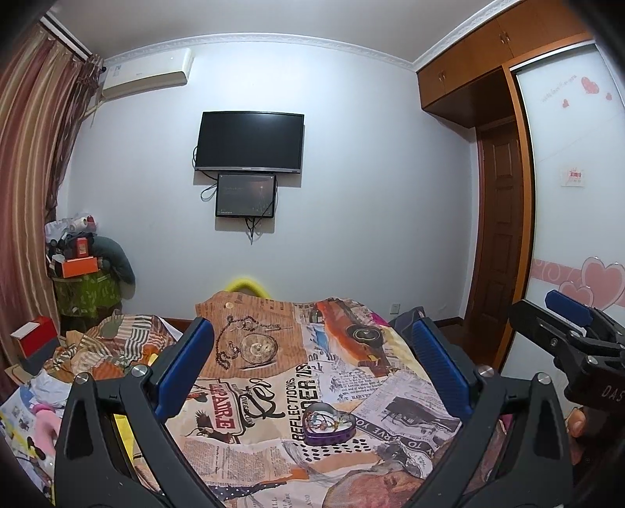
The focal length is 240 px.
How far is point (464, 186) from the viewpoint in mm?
1914

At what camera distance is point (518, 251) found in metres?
1.427

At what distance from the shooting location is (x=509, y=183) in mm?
1478

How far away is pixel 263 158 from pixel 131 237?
1139mm

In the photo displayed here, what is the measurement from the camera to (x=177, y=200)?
4.792 ft

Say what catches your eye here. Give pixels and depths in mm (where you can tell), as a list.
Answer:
- wall TV (250,143): 1451 mm
- newspaper-print bedspread (274,375)
- orange box (78,266)
- purple heart-shaped tin (329,424): 358 mm

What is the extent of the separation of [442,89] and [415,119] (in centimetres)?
40.0

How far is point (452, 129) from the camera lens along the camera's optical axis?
1818 mm

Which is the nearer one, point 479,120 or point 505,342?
point 505,342

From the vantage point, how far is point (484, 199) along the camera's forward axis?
179.6cm

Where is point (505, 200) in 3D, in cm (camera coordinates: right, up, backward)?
(165.7, 43.9, -154.9)

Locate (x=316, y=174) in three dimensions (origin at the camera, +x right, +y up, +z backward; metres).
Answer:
(0.024, 0.546, -1.637)

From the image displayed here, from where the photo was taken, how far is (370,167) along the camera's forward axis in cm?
170.7

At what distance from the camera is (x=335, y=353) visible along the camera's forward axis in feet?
2.585

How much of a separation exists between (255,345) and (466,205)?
217.9cm

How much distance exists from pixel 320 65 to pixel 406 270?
1.848 meters

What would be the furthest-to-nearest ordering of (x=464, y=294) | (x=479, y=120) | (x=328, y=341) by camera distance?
(x=464, y=294) → (x=479, y=120) → (x=328, y=341)
